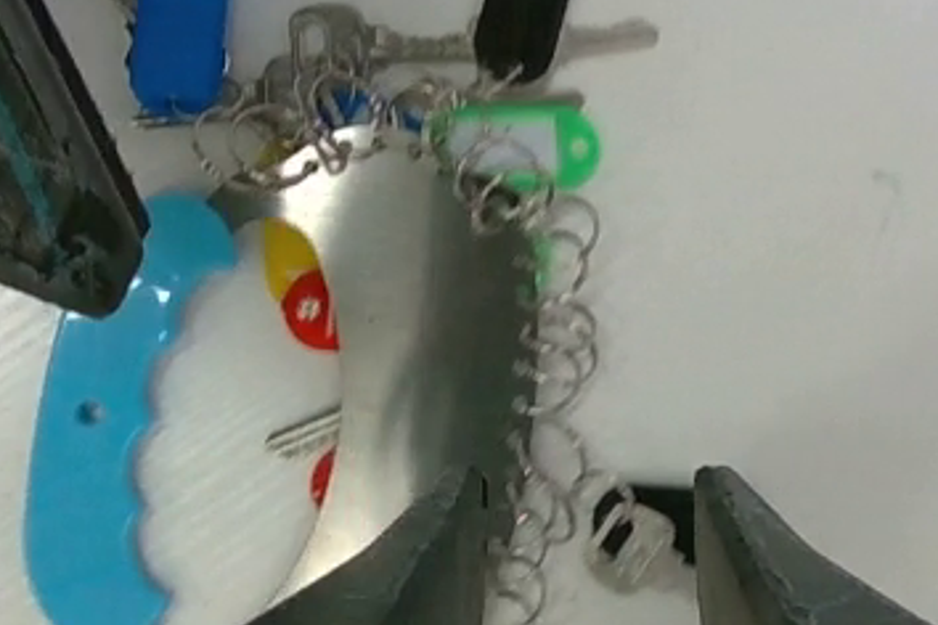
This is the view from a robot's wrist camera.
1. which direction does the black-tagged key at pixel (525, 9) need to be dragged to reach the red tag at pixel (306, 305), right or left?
left
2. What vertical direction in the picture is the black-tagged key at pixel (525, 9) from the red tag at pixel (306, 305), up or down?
up
